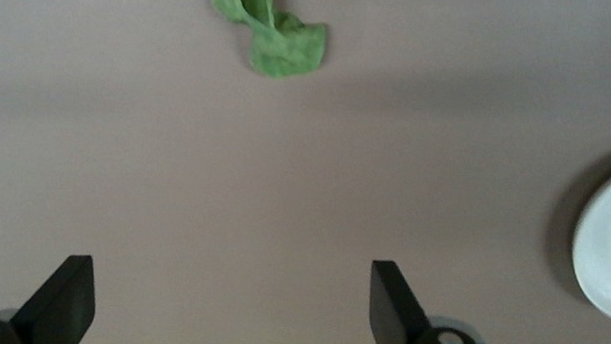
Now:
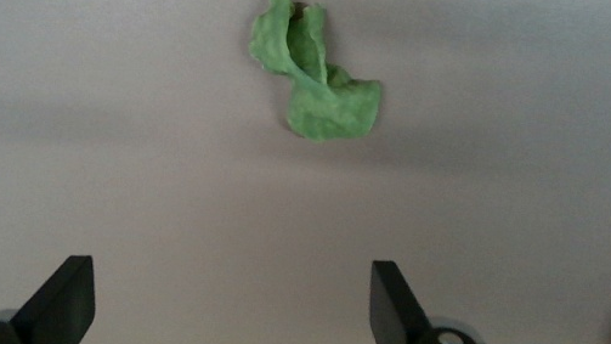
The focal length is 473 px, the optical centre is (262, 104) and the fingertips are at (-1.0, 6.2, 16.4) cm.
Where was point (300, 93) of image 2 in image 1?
[255, 37]
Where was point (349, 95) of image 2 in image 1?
[295, 35]
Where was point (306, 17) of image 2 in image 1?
out of view
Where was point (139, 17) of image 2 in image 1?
out of view
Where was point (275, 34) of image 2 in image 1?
out of view
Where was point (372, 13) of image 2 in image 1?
out of view
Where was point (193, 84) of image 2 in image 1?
[168, 37]
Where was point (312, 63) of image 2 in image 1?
[263, 11]
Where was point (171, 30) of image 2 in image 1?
out of view
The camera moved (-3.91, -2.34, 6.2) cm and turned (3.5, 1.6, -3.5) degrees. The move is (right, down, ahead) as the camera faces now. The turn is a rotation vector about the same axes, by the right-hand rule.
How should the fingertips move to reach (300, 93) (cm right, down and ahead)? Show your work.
Match in image 1: (255, 37)
Lens distortion: small
With the camera's turn undone = (255, 37) rotated by (-3.5, -1.6, 3.5) degrees = (245, 66)
Shift in x = 245 − 300 = -55 px
Pixels from centre = 245 − 262 = -17 px
Depth = (focal length × move right − pixels from centre × move ahead) / shift = (473 × (-3.91) − (-17) × 6.2) / (-55) = (-1849.43 − (-105.4)) / (-55) = -1744.03 / (-55) = 31.7 cm
Right of the camera = (x − centre x) × depth / focal length = (300 − 262) × 31.7 / 473 = 2.5 cm
Down from the camera = (y − centre y) × depth / focal length = (93 − 104) × 31.7 / 473 = -0.7 cm
Offset = (right, down, depth) − fingertips = (2.5, -0.7, 31.7) − (-1.0, 6.2, 16.4) = (3.5, -6.9, 15.3) cm
Is that point where the fingertips would close? no
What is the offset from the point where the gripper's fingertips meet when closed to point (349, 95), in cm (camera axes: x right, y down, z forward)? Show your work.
Match in image 1: (295, 35)
Lens distortion: small
With the camera's turn undone = (295, 35) rotated by (-3.5, -1.6, 3.5) degrees = (285, 66)
Shift in x = 285 − 349 = -64 px
Pixels from centre = 285 − 262 = 23 px
Depth = (focal length × move right − pixels from centre × move ahead) / shift = (473 × (-3.91) − 23 × 6.2) / (-64) = (-1849.43 − 142.6) / (-64) = -1992.03 / (-64) = 31.1 cm
Right of the camera = (x − centre x) × depth / focal length = (349 − 262) × 31.1 / 473 = 5.7 cm
Down from the camera = (y − centre y) × depth / focal length = (95 − 104) × 31.1 / 473 = -0.6 cm
Offset = (right, down, depth) − fingertips = (5.7, -0.6, 31.1) − (-1.0, 6.2, 16.4) = (6.7, -6.8, 14.7) cm
Is that point where the fingertips would close? no
